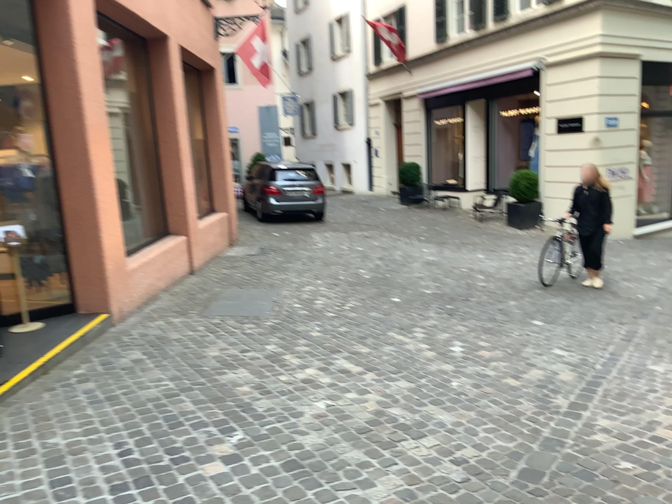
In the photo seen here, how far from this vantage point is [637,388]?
12.0 ft

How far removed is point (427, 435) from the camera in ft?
9.63

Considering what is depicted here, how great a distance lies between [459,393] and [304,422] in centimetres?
109

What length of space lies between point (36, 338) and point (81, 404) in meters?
1.26

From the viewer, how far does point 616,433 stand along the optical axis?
300cm

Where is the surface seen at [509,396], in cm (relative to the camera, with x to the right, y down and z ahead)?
(113, 91, 352)

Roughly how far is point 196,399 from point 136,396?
37 cm

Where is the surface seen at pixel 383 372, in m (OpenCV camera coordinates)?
(0.37, 0.84, 3.88)

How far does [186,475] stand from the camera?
97.4 inches

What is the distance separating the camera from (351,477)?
8.15 feet

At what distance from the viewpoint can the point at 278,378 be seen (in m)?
3.72

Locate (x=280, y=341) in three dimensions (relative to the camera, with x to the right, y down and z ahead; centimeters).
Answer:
(-41, 73, 456)

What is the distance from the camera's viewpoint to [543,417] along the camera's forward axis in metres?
3.21

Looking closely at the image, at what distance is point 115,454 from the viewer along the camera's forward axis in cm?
265

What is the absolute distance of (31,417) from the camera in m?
3.01
